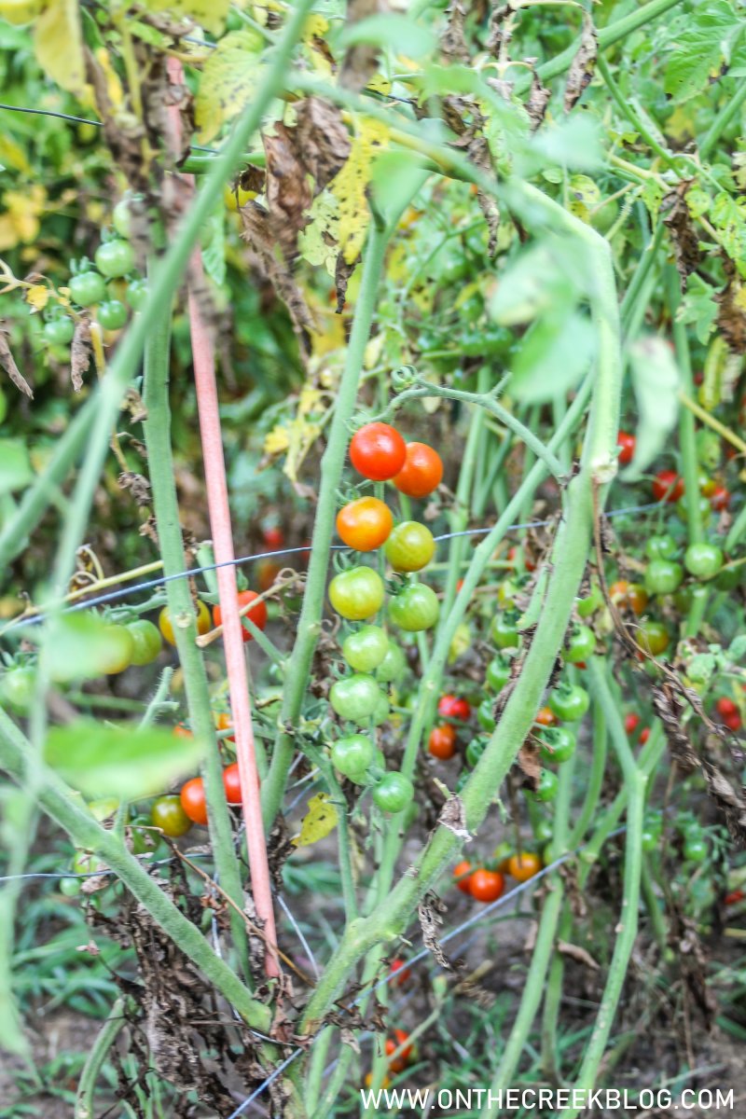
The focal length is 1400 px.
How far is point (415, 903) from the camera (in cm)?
71.7
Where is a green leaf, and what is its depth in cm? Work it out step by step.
Position in the image: (119, 757)
Edges: (44, 753), (197, 763)
Span in pixels = √((197 - 44)² + (763 - 753)²) = 153 px
Physical span ≈ 4.9 cm
Distance from the camera = focal length × physical span / span in pixels = 1400 × 4.9 / 153 = 44.8 cm
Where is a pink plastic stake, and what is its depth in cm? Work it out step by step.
Position in the image: (228, 588)
Edges: (174, 58), (269, 972)
Span in pixels = √((269 - 174)² + (972 - 58)²) = 919 px
Physical span ≈ 48.1 cm
Distance from the camera = focal length × physical span / span in pixels = 1400 × 48.1 / 919 = 73.3 cm
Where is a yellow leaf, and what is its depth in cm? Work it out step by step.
Position in the image: (357, 186)
Edges: (346, 261), (369, 119)
Span in pixels = √((369 - 346)² + (261 - 119)²) = 144 px
Physical span ≈ 6.5 cm
Distance from the camera = focal length × physical span / span in pixels = 1400 × 6.5 / 144 = 63.2 cm
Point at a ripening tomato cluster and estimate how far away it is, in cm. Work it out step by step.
Position in the image: (369, 600)
Edges: (376, 802), (393, 430)
Span in pixels = √((393 - 376)² + (802 - 430)²) = 372 px
Physical span ≈ 18.9 cm
Distance from the camera = focal length × physical span / span in pixels = 1400 × 18.9 / 372 = 71.1 cm
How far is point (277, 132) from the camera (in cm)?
63.4
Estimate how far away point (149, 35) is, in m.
0.593
